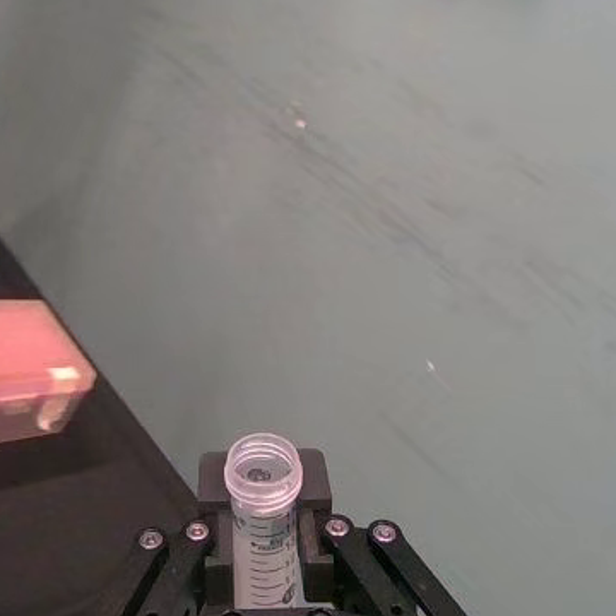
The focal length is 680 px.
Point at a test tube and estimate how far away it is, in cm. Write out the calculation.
Pixel: (262, 473)
Opposite edges: (233, 521), (295, 521)
Apparent size = 295 - 233 = 62 px
Actual size: about 1.3 cm
Distance = focal length * actual size / apparent size = 680 * 1.3 / 62 = 14.3 cm
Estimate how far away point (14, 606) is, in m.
0.342
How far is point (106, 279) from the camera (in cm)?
106.0
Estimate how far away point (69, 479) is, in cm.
43.0
